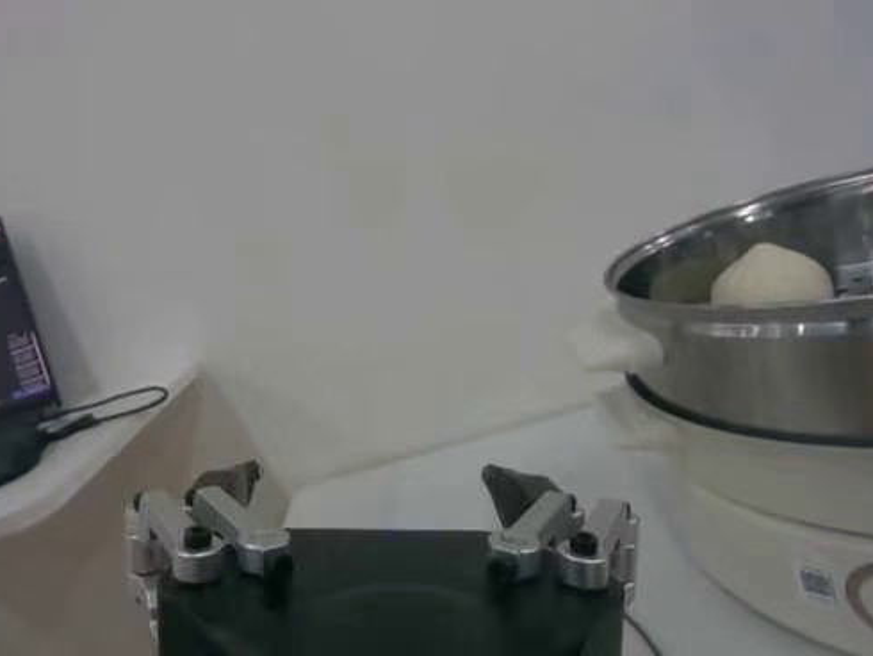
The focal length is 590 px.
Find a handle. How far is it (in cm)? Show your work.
Location: (617, 346)
Edge pixels: (569, 340), (656, 340)
Apparent size = 656 - 569 = 87 px
True size ≈ 5.5 cm
Distance = focal length * true size / apparent size = 590 * 5.5 / 87 = 37.3 cm
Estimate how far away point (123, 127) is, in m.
0.691
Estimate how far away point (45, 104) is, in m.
0.695
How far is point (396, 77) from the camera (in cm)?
64.5
